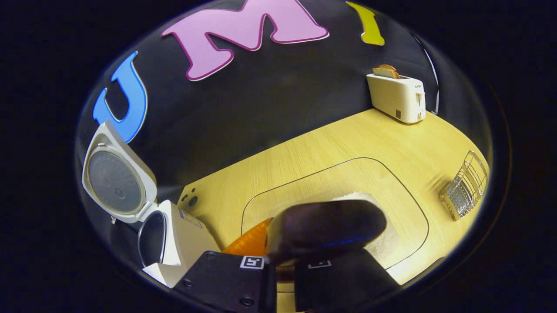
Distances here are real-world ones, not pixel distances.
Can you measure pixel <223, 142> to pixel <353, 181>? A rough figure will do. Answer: 0.38 m
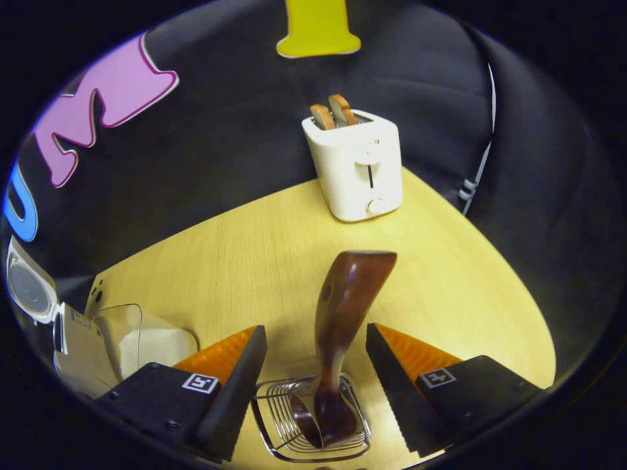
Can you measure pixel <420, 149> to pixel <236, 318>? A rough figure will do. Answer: 0.54 m
